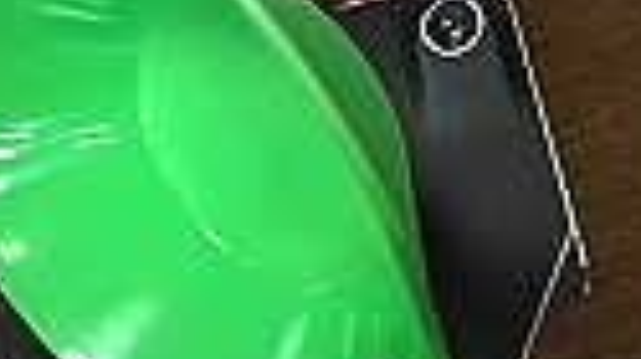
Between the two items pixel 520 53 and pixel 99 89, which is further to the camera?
pixel 520 53

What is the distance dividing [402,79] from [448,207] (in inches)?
5.19

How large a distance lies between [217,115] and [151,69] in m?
0.033

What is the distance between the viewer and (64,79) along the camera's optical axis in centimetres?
17.9

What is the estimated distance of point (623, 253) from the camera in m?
0.466

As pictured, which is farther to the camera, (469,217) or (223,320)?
(469,217)

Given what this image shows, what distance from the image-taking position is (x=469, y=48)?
1.445 ft

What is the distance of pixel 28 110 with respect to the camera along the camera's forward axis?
0.181 metres

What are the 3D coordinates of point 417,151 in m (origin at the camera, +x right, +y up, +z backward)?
(0.091, 0.026, -0.433)

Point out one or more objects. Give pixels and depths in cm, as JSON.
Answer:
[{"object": "green bowl", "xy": [156, 187], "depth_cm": 19.7}]

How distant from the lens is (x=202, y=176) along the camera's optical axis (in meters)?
0.190

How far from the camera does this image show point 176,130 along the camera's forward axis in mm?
186

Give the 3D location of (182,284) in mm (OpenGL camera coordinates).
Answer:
(-58, -44, -194)

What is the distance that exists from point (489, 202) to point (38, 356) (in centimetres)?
52.7

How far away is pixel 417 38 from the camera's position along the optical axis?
45.4 cm

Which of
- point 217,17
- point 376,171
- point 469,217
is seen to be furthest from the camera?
point 469,217

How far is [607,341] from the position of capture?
52.2 centimetres

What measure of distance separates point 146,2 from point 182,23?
0.014 meters
